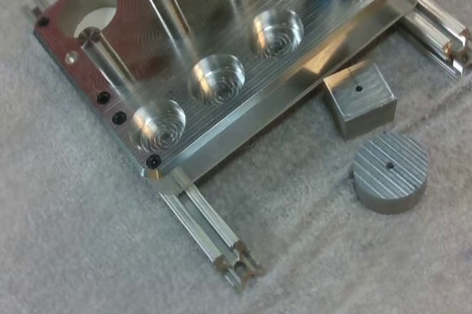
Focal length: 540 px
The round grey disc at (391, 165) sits 36.6 centimetres from the camera.
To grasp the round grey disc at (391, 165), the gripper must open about 4.8 centimetres.
